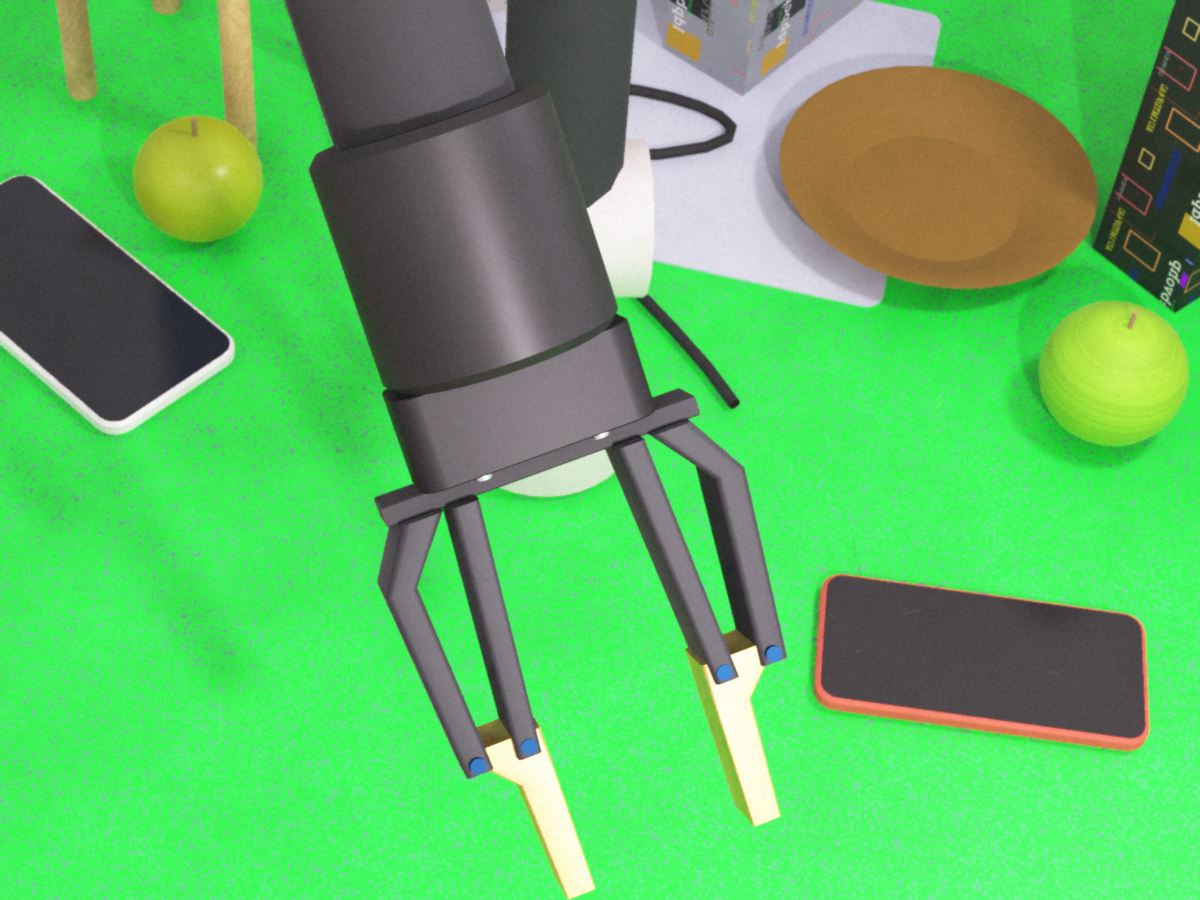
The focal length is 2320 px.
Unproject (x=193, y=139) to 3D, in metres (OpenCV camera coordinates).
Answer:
(-0.191, -0.146, 1.091)

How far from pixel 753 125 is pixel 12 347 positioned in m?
0.396

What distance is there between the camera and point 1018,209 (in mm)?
1177

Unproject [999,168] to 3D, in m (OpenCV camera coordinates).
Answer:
(0.206, -0.145, 1.196)

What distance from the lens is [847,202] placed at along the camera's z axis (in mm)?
1171

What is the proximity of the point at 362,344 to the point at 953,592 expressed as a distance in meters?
0.299

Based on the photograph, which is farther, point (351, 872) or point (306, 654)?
point (306, 654)

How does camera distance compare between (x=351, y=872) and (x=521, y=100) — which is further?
(x=351, y=872)

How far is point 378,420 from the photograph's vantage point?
1064 millimetres

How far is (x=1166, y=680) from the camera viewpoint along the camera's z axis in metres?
1.003

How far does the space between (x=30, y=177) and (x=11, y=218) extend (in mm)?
29

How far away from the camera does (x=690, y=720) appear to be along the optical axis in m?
0.972

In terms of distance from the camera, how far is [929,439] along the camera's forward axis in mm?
1081

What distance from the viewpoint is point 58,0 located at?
113.8 centimetres

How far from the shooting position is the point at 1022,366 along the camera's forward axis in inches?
43.90

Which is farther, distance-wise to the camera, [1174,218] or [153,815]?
[1174,218]

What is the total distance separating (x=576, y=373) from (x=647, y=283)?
332mm
